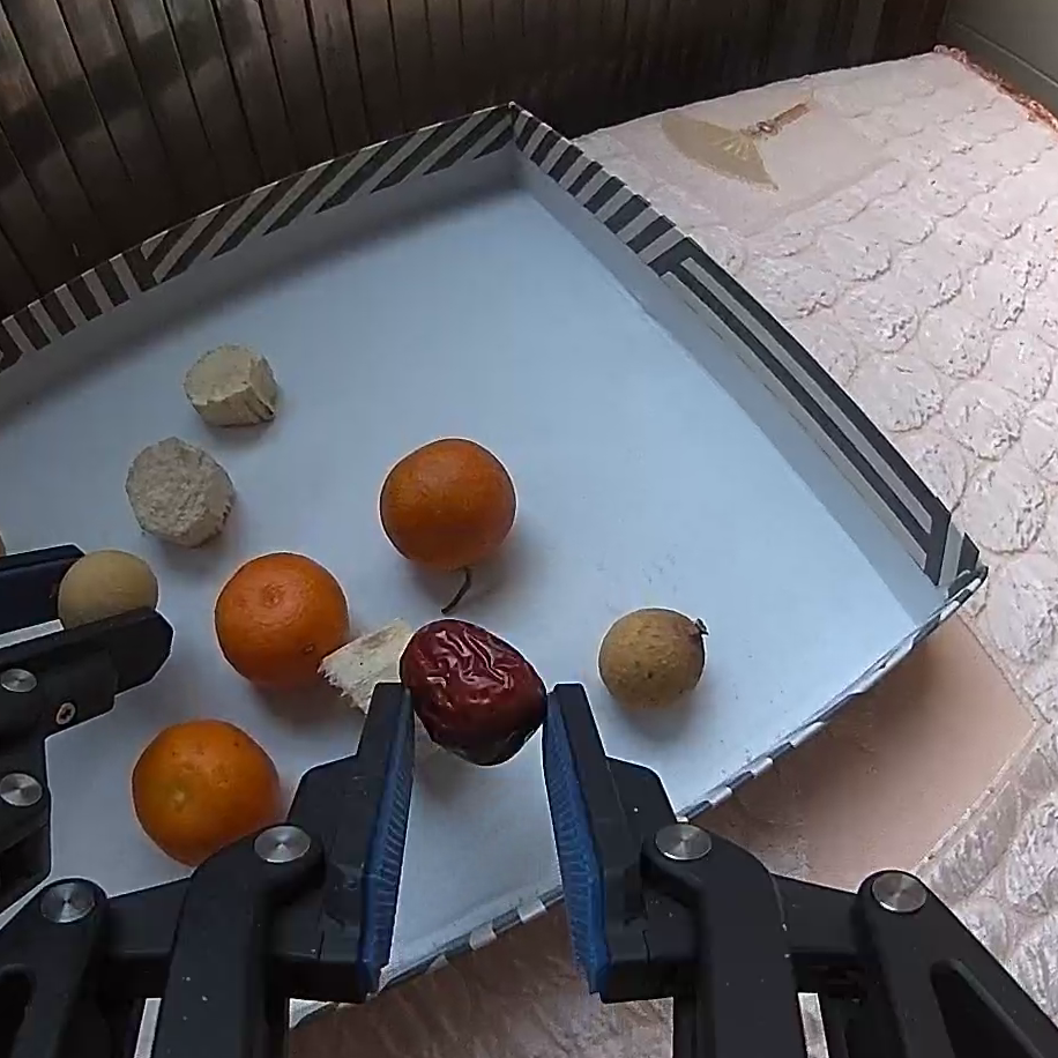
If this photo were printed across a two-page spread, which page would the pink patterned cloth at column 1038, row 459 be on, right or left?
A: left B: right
B
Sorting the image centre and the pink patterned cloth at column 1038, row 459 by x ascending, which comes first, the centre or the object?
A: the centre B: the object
A
